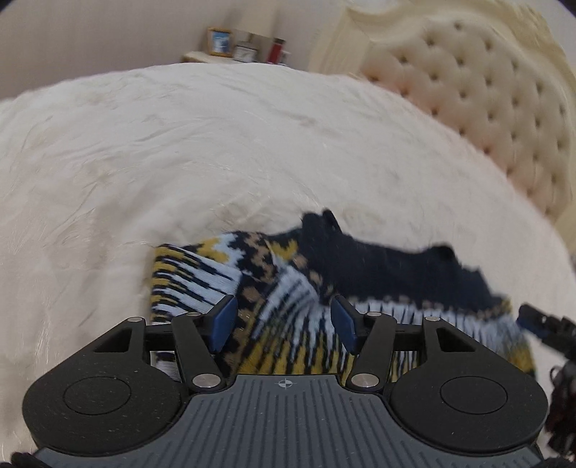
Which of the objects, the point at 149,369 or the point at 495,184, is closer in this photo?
the point at 149,369

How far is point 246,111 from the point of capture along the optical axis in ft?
1.18

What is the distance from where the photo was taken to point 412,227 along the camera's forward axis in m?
0.32

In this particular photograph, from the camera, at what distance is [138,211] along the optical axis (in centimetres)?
17.9

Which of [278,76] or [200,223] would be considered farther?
[278,76]

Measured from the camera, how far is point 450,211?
1.377 ft

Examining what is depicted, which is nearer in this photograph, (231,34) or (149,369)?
(149,369)

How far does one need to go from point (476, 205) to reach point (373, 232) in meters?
0.44

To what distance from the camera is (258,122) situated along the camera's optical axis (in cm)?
34.7

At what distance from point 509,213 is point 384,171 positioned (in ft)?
1.80

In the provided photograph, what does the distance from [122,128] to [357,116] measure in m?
0.53

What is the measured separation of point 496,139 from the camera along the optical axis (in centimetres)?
79.1

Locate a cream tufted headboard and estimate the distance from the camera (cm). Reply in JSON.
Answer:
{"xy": [486, 108], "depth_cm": 75.8}

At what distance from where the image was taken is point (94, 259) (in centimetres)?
14.4

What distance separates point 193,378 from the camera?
0.204 ft

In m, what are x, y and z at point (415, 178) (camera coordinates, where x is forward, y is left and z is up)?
(0.449, -0.246, 0.122)

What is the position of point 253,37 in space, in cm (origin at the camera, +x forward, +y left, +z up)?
(103.1, 14.3, 100.5)

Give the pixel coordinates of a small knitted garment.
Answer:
(378, 259)

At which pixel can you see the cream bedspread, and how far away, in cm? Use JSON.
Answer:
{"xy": [180, 151], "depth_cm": 23.8}

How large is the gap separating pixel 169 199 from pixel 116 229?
50 mm
